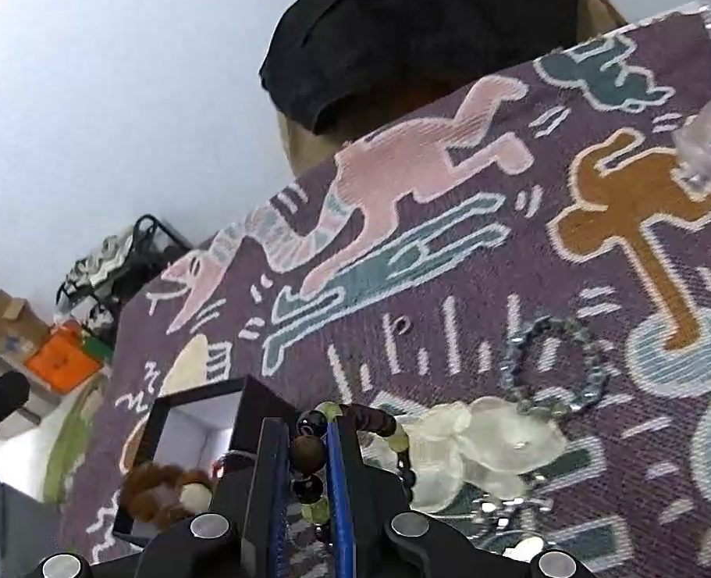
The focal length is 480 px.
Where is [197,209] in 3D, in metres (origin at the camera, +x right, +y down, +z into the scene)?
(-0.656, -0.336, 1.917)

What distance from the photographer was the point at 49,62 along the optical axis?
1.392 meters

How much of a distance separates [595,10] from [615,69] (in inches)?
7.77

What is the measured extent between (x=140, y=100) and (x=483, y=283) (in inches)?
66.11

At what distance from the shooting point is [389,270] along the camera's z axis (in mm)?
380

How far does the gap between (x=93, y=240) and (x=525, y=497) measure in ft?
7.152

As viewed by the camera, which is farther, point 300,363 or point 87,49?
point 87,49

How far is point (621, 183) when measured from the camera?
29.9 centimetres

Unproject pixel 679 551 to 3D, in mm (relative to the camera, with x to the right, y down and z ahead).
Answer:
(147, 111, 152)

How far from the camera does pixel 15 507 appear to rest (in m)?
1.177

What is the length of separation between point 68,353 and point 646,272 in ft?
8.754

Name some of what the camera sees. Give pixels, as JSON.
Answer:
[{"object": "floppy bead string", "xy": [306, 453]}]

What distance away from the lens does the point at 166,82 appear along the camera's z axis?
5.052 feet

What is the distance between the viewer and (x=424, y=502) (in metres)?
0.236

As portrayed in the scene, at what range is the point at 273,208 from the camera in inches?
20.13

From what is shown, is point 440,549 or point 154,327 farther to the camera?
point 154,327

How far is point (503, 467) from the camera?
0.210 meters
